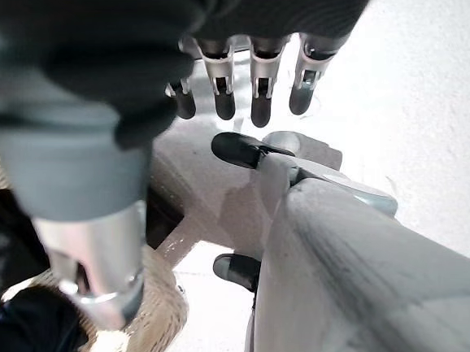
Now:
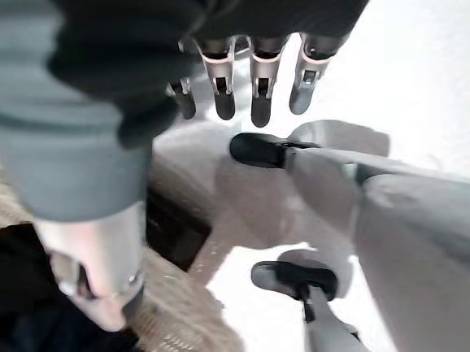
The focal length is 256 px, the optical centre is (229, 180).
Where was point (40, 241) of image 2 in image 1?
[20, 198]
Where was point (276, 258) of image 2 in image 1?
[238, 252]
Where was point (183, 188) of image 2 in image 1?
[162, 174]
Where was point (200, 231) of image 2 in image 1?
[174, 218]
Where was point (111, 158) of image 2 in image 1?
on the gripper
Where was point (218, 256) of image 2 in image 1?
[186, 243]
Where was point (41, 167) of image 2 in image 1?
on the gripper
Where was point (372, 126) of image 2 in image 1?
[341, 143]
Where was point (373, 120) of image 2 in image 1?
[343, 138]
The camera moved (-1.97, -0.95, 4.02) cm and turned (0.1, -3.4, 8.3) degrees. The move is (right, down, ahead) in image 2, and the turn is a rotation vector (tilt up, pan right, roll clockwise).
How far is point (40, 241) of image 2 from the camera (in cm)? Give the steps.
In image 1: (20, 198)
Lens distortion: small
With the camera's turn undone = (20, 198) rotated by (-0.1, 3.4, -8.3) degrees = (49, 225)
Shift in y = 225 - 241 = -16 px
Pixels from centre = 225 - 180 = 45 px
Depth = (focal length × move down - pixels from centre × move ahead) / shift = (256 × (-0.95) - 45 × 4.02) / (-16) = (-243.2 - 180.9) / (-16) = -424.1 / (-16) = 26.5 cm
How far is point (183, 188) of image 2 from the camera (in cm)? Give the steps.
In image 1: (162, 174)
Lens distortion: small
With the camera's turn undone = (162, 174) rotated by (-0.1, 3.4, -8.3) degrees = (178, 183)
Shift in x = 178 - 183 = -5 px, too small to triangulate
Estimated depth ≈ 58.0 cm
